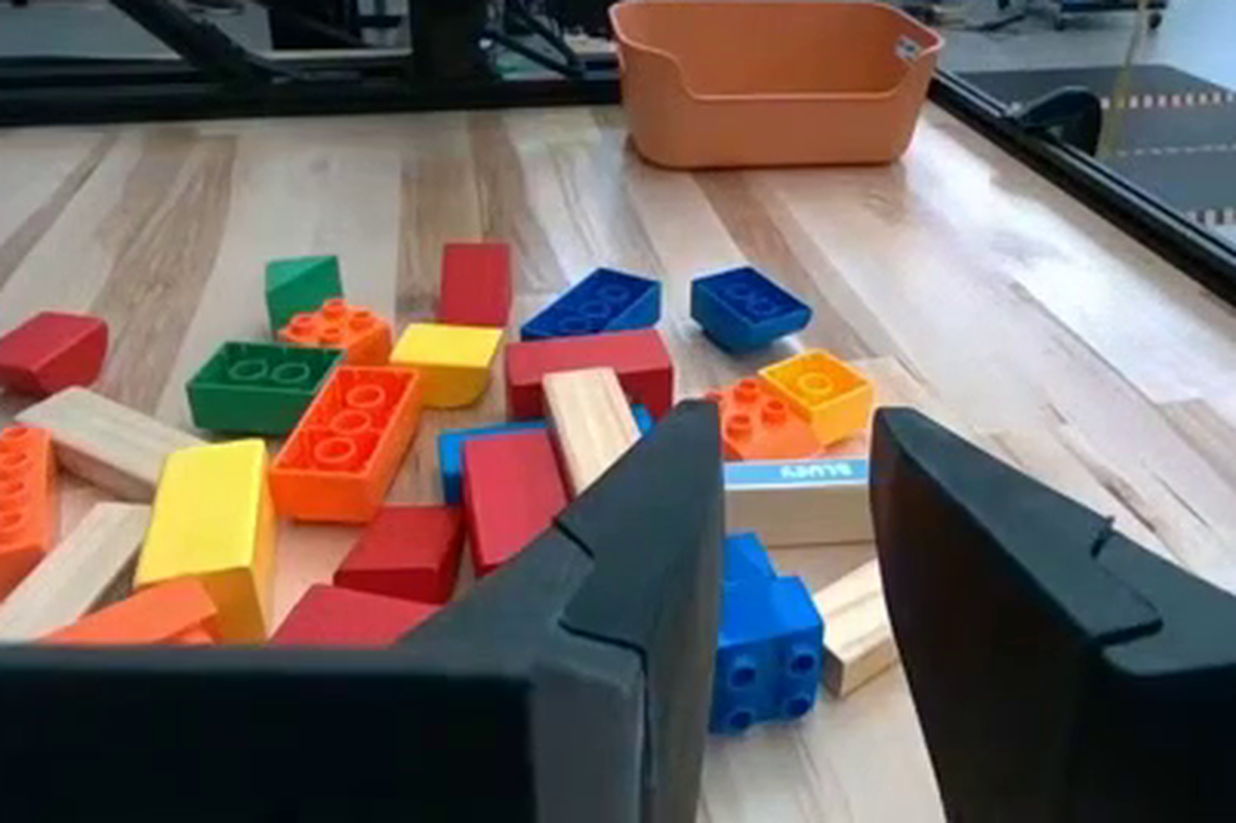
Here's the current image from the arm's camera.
Prompt: To nest the orange studded block near (765, 433) onto the red block near (47, 359), which horizontal direction must the orange studded block near (765, 433) move as the camera sees it: left or right?
Response: left

Prompt: To push the orange studded block near (765, 433) closer to the green block near (251, 389), which way in the camera image should the gripper shove it, left or right?
Response: left

Prompt: Suppose the frame gets spun around a half turn. Would the red block near (47, 359) then be to the right or left of the green block near (251, 389)?
Response: right

